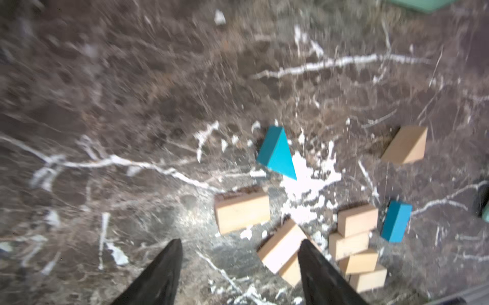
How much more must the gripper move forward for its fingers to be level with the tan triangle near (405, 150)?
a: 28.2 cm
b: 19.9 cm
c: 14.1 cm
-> c: 14.1 cm
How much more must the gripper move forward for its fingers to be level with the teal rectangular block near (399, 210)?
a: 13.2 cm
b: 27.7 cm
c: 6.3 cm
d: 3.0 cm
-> a: 13.2 cm
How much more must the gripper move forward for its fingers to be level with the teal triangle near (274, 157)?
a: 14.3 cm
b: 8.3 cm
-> b: 8.3 cm
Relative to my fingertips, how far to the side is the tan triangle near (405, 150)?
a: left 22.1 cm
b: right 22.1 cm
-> b: right 22.1 cm
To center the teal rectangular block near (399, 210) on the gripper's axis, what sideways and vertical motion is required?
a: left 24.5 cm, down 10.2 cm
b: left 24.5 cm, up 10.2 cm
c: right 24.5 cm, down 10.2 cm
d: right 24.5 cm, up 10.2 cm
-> c: right 24.5 cm, down 10.2 cm
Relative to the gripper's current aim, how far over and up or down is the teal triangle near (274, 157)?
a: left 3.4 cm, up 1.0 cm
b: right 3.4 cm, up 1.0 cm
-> b: right 3.4 cm, up 1.0 cm
